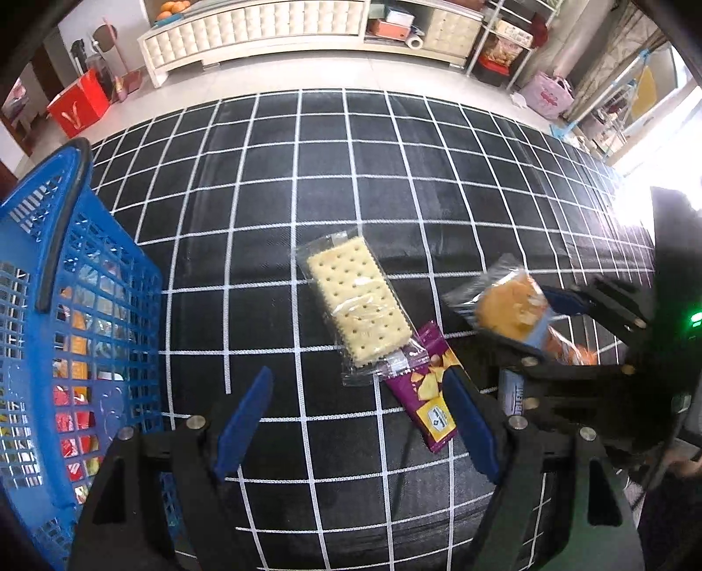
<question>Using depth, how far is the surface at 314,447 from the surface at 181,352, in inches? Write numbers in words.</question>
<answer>five inches</answer>
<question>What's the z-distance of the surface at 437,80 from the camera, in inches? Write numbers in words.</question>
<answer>thirty-nine inches</answer>
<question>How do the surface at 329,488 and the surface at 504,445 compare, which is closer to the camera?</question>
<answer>the surface at 504,445</answer>
